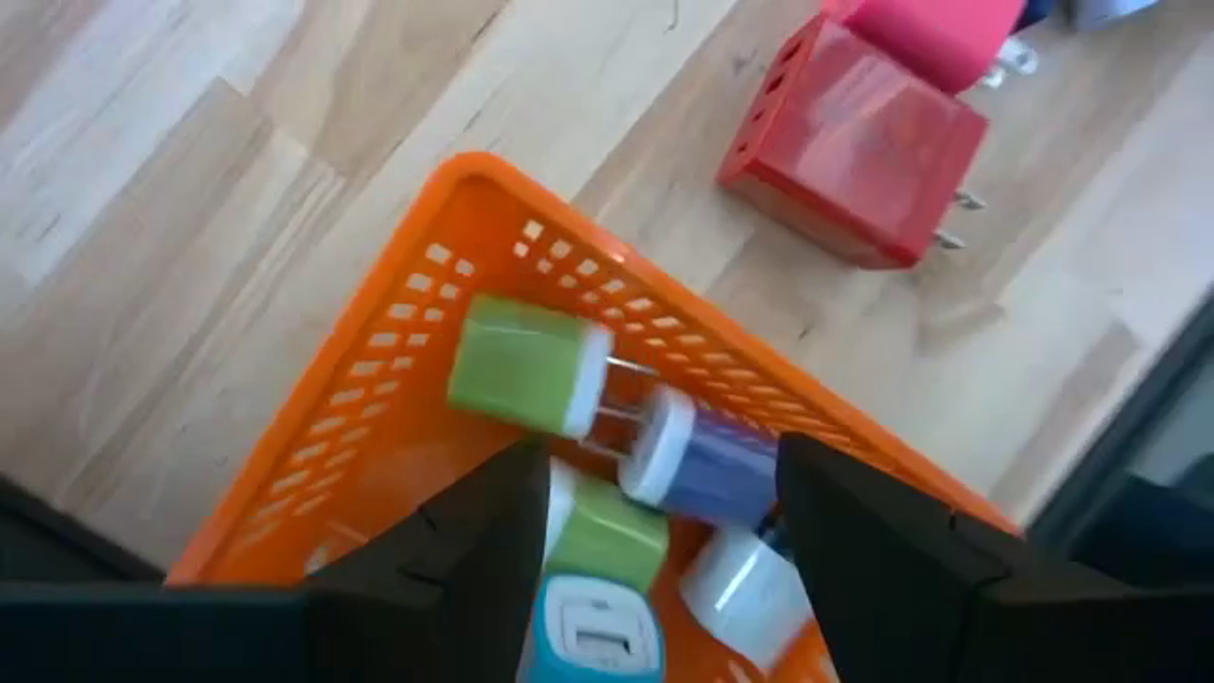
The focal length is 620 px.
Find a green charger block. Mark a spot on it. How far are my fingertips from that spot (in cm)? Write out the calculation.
Where the fingertips would meet: at (669, 455), depth: about 11.0 cm
Green charger block: at (528, 372), depth: about 14.8 cm
Ahead = object depth - fingertip depth = 14.8 - 11.0 = 3.8 cm
Right of the fingertips: about -3.0 cm
Down from the fingertips: about -1.3 cm
Distance = sqrt(ahead^2 + right^2 + down^2) = sqrt(3.8^2 + (-3.0)^2 + (-1.3)^2) = 5.0 cm
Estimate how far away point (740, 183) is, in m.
0.164
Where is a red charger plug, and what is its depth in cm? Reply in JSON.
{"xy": [854, 148], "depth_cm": 15.4}
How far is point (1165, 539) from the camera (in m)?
0.215
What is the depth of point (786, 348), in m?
0.185
